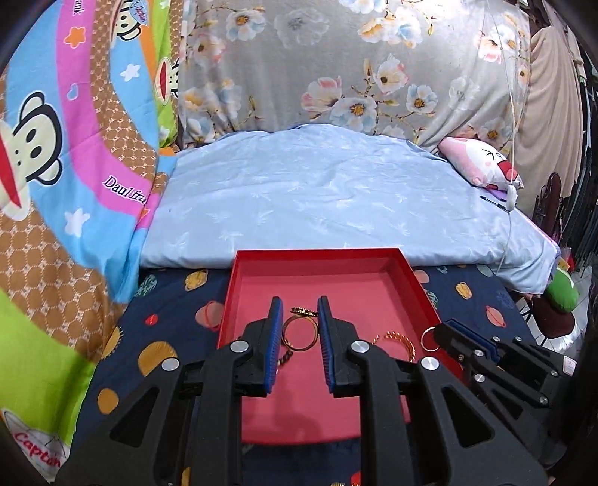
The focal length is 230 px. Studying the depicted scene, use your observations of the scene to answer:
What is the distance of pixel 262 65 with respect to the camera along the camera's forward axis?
0.738 metres

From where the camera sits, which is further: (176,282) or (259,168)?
(259,168)

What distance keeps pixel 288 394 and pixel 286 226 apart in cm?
26.7

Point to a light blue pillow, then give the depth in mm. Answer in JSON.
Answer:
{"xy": [336, 194], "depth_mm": 505}

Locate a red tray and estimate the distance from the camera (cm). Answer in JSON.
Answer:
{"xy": [318, 255], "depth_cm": 32.4}

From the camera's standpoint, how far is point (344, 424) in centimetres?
17.3

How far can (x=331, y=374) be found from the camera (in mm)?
66

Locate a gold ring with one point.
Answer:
(300, 334)

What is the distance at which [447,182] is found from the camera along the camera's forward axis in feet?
2.293

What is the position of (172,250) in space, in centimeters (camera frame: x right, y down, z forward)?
(-20.0, 1.2, 32.3)

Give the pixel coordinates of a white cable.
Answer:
(510, 187)

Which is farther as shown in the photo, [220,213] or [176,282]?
[220,213]

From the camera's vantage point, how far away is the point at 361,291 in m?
0.320

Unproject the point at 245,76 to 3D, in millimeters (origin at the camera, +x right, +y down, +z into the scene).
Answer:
(-226, -703, 767)

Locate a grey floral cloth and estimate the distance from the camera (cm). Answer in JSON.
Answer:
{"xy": [355, 67], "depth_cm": 74.4}

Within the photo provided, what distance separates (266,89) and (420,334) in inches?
39.77

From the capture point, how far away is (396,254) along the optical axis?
1.077 feet

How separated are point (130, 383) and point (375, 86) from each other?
1.184 m

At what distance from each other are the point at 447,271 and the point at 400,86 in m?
0.881

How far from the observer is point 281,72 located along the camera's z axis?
0.769 meters

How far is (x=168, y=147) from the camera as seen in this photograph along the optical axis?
2.167ft

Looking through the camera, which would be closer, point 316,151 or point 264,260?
point 264,260
